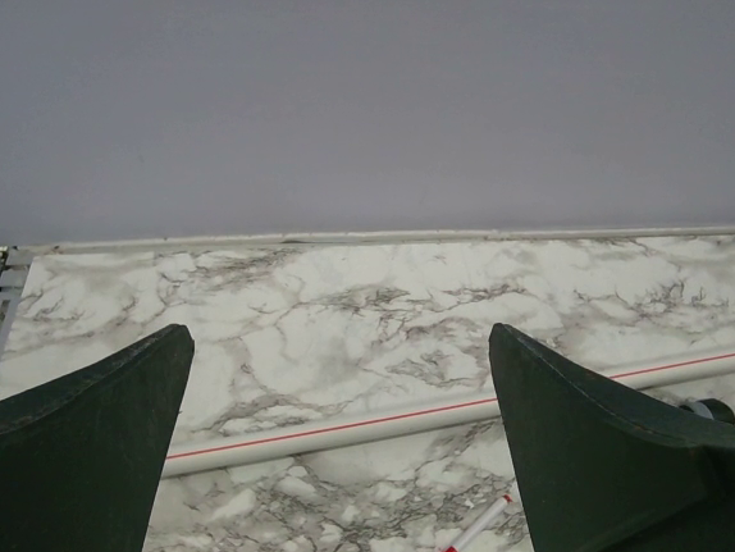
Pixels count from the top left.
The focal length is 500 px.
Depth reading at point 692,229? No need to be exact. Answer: around 69 cm
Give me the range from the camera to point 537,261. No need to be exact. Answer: around 63 cm
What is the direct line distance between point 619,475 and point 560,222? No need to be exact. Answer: around 64 cm
